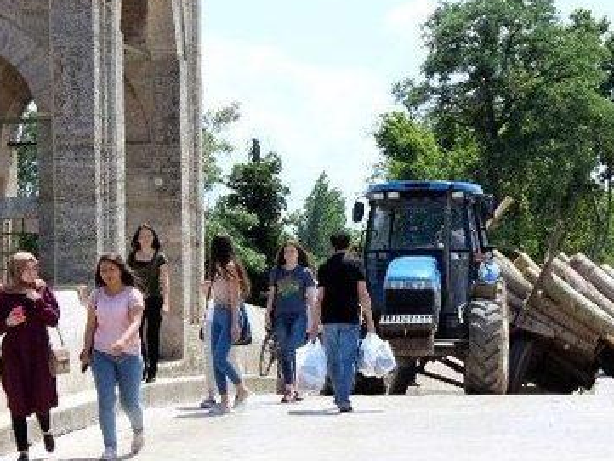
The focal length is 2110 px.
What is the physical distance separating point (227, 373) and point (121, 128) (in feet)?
43.9

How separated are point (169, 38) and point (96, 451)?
21.0m

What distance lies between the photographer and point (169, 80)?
36426mm

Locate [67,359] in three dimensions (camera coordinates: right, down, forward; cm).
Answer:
(-174, 94, 1538)

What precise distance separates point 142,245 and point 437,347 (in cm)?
641

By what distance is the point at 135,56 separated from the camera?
36661 millimetres

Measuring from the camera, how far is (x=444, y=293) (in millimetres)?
25701

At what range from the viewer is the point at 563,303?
27.5 metres

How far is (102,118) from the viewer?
31567mm

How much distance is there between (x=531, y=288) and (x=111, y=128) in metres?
7.23

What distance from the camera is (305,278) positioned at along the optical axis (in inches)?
812

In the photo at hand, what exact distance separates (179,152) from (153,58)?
1697 mm

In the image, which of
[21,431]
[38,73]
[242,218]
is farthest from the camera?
[242,218]

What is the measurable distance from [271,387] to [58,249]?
4.29 m

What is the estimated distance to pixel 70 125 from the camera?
103 feet

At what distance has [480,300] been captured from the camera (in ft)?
83.6

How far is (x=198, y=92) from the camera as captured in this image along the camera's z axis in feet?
122

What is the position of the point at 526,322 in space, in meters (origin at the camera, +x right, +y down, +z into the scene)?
(2.88, 1.20, 27.64)

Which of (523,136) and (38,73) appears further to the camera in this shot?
(523,136)

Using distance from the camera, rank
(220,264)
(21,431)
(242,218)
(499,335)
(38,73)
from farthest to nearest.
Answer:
1. (242,218)
2. (38,73)
3. (499,335)
4. (220,264)
5. (21,431)

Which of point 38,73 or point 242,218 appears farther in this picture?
point 242,218

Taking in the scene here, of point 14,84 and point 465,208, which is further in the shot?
point 14,84

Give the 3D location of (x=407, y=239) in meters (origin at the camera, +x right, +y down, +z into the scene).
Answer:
(1.24, 0.11, 26.11)
